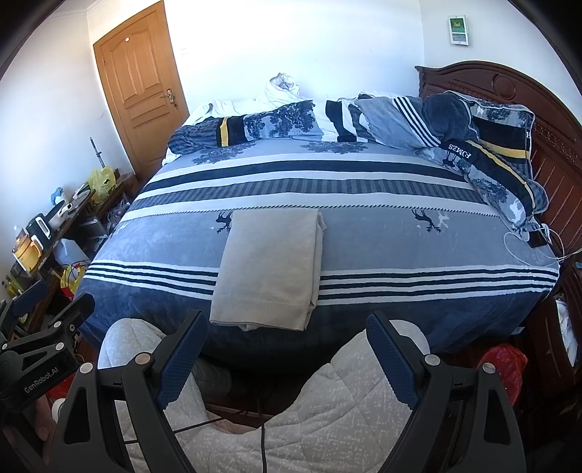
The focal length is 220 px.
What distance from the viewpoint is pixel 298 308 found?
0.430 metres

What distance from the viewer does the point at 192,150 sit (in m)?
1.183

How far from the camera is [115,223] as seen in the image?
149.8 cm

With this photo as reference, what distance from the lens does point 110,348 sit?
0.305m

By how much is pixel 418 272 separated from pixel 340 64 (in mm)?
2022

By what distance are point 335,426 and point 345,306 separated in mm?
263

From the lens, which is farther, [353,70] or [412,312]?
[353,70]

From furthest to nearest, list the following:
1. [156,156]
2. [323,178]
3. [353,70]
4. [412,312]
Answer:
1. [156,156]
2. [353,70]
3. [323,178]
4. [412,312]

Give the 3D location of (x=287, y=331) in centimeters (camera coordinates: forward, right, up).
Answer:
(43.7, 0.0, -16.6)

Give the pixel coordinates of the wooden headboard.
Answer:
[546,138]

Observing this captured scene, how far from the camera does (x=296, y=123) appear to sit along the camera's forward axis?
1.076 metres

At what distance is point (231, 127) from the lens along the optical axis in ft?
3.654

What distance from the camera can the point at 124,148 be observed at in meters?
2.028

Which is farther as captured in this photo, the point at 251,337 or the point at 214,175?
the point at 214,175

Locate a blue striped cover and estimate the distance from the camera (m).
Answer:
(400, 255), 0.504 m

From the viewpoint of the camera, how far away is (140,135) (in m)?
1.949

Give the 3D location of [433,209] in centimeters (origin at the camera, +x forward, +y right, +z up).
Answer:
(60.0, 47.3, 13.0)

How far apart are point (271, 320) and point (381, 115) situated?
97.3 centimetres

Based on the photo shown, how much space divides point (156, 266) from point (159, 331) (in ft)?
0.692
